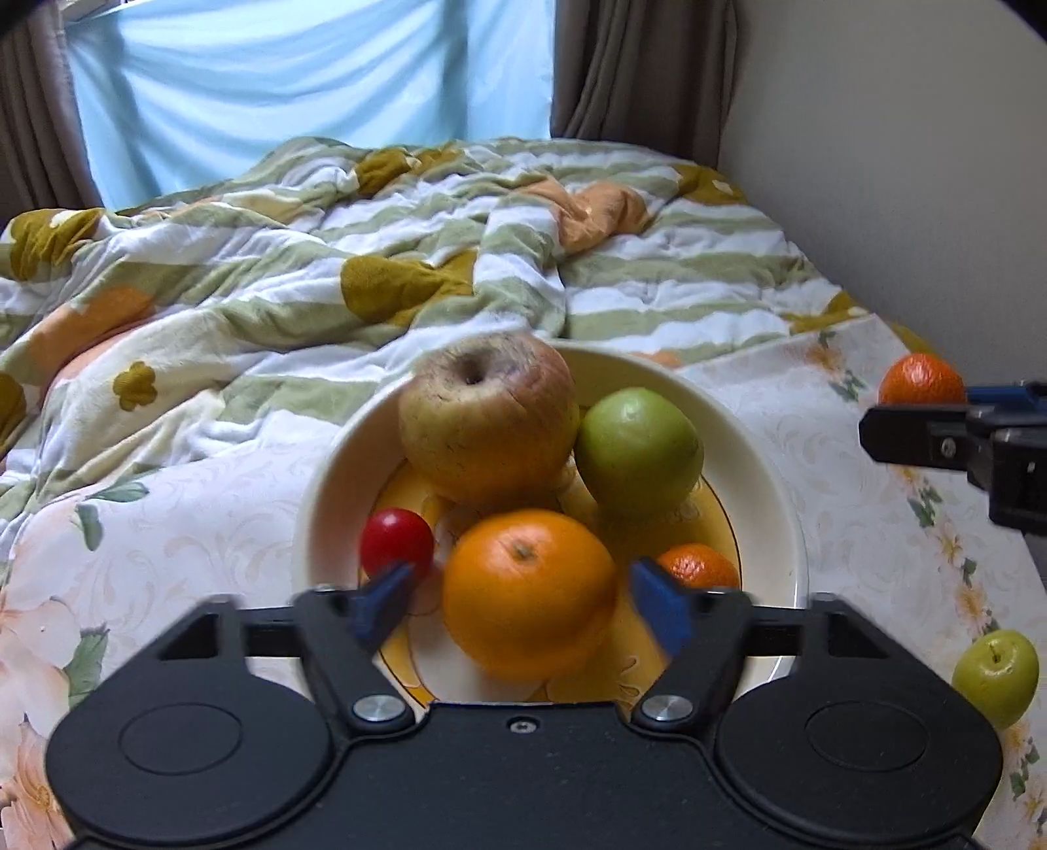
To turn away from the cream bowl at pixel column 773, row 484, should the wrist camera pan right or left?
left
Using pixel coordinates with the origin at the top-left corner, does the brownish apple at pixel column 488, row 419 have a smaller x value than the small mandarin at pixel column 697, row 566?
yes
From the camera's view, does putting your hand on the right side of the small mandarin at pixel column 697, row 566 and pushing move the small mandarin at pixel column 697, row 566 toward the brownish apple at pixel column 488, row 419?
yes
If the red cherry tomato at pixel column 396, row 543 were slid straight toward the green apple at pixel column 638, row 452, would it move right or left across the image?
right
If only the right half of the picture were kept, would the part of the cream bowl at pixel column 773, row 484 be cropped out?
no
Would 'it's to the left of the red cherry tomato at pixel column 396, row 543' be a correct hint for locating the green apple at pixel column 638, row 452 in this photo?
no
